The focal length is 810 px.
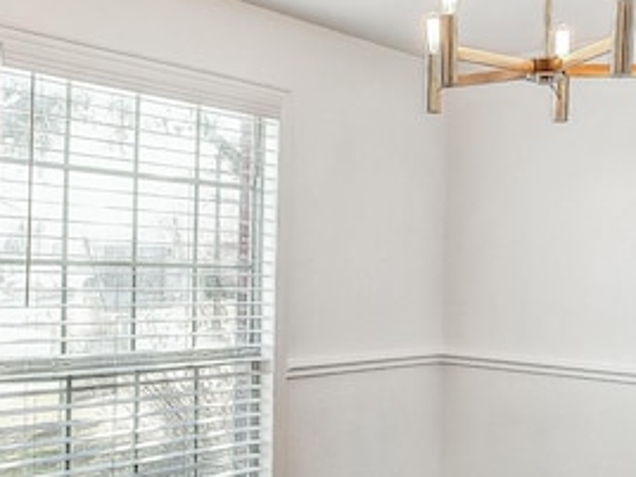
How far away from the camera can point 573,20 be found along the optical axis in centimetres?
352

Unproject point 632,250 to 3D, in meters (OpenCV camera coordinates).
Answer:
(1.48, 0.06, 3.60)

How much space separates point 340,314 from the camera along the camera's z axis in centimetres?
397

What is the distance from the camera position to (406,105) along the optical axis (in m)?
4.26

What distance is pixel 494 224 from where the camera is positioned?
4.22 meters

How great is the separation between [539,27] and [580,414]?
1873mm

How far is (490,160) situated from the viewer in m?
4.25

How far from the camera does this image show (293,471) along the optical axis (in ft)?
12.3

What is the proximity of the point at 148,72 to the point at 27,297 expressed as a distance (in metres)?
0.96

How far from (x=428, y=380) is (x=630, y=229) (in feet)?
4.61

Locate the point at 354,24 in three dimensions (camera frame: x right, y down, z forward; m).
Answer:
(0.19, -1.01, 3.81)

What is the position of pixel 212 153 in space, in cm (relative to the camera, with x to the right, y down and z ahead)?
(-42, -36, 349)

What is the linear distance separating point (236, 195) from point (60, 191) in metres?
0.77

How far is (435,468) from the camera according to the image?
172 inches

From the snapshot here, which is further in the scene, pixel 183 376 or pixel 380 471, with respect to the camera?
pixel 380 471

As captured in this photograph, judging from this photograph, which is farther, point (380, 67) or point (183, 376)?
point (380, 67)

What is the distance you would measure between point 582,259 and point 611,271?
17cm

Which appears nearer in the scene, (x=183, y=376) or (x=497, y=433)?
(x=183, y=376)

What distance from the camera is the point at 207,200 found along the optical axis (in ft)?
11.4

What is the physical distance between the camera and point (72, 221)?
3.07 metres

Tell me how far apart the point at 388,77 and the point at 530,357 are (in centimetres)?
162
